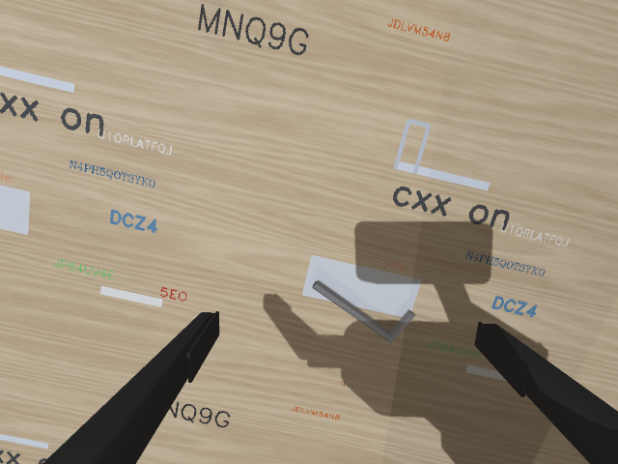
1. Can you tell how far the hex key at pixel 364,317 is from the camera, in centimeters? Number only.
17.0
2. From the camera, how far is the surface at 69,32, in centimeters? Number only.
14.8
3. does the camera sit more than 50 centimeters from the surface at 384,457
No.
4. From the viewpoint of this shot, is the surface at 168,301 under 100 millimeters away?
No.
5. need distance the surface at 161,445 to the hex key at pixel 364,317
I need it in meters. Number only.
0.160
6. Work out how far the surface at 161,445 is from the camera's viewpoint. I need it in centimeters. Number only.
19.4
